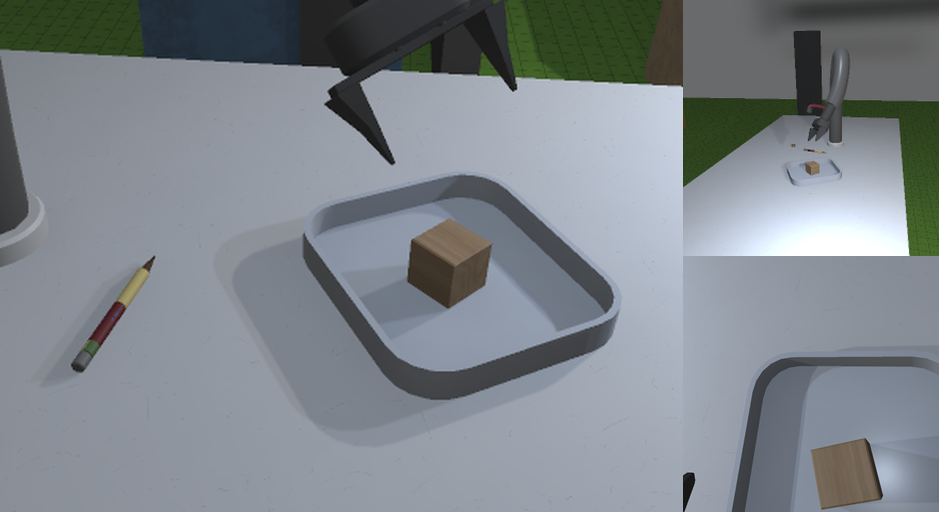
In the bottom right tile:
1. Side of the cube near [846, 474] with respect to the end effector: left or right?
A) right
B) left
A)
2. If the hand keeps moving straight where it points, how far until the fingertips are level with the tray near [849, 406]?
A) 6.7 cm
B) 14.1 cm
B)
3. Which way to the tray near [849, 406] from the tool tip, left or right?
A) left
B) right
B)
4. What's the depth of the cube near [846, 474] in this frame?
A) 11.3 cm
B) 19.4 cm
C) 6.6 cm
B)
